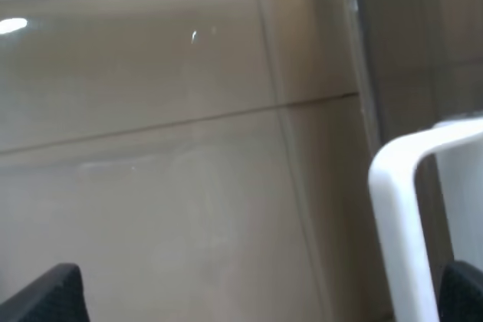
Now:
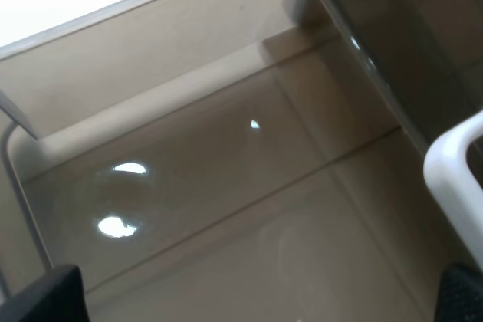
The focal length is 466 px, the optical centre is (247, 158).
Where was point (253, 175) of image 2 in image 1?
[193, 93]
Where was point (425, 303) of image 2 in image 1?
[309, 259]
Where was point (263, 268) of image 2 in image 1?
[175, 188]
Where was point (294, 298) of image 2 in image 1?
[196, 224]
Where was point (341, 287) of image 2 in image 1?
[243, 225]
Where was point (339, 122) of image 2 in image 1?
[293, 69]
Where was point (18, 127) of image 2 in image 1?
out of view
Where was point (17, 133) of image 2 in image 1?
out of view
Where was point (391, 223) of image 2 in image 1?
[306, 180]
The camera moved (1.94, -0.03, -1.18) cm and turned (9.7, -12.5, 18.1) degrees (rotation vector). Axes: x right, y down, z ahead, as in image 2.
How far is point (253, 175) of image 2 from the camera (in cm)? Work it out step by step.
Match in image 1: (193, 93)
Lens distortion: small
Without the rotation = (193, 93) rotated by (-9.7, 12.5, -18.1) degrees = (289, 175)
Disparity in x = 289 - 253 = 36 px
Pixels from centre = 289 - 247 = 42 px
Depth = (focal length × move right - pixels from centre × move ahead) / disparity = (466 × 1.94 - 42 × (-1.18)) / 36 = (904.04 - (-49.56)) / 36 = 953.6 / 36 = 26.5 cm
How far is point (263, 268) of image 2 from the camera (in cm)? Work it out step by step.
Match in image 1: (175, 188)
Lens distortion: small
Without the rotation = (175, 188) rotated by (-9.7, 12.5, -18.1) degrees = (301, 273)
Disparity in x = 301 - 263 = 38 px
Pixels from centre = 301 - 247 = 54 px
Depth = (focal length × move right - pixels from centre × move ahead) / disparity = (466 × 1.94 - 54 × (-1.18)) / 38 = (904.04 - (-63.72)) / 38 = 967.76 / 38 = 25.5 cm
